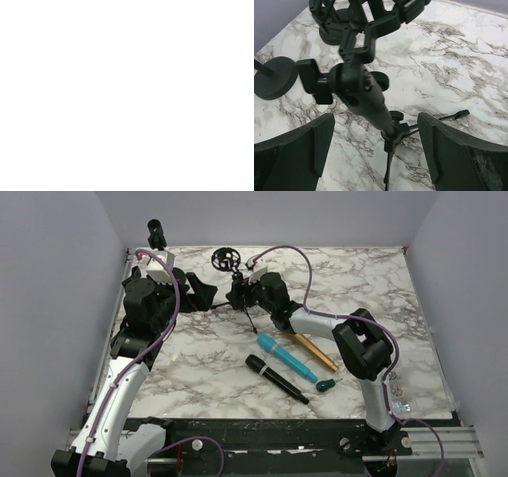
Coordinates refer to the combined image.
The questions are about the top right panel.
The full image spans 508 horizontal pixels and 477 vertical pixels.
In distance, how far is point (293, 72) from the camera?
1.137ft

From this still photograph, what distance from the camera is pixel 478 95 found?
0.809 feet

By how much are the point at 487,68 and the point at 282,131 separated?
0.392 metres

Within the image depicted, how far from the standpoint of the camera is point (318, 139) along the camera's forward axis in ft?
0.366

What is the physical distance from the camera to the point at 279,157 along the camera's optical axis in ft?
0.232

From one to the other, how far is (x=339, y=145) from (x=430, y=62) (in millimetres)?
220

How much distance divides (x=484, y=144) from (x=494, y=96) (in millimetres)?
214

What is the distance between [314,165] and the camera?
4.20 inches

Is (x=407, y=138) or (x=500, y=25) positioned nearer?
(x=407, y=138)

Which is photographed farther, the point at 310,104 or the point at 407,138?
the point at 310,104

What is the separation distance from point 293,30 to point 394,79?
0.339 metres

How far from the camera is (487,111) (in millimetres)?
234

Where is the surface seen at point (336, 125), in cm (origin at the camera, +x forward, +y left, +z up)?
(27.9, 8.2, -5.2)

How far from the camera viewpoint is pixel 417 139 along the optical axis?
9.43 inches

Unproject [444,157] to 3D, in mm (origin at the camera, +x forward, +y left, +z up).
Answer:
(90, -36, -35)

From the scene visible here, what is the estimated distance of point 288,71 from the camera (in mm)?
345

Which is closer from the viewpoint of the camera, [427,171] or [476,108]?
[427,171]
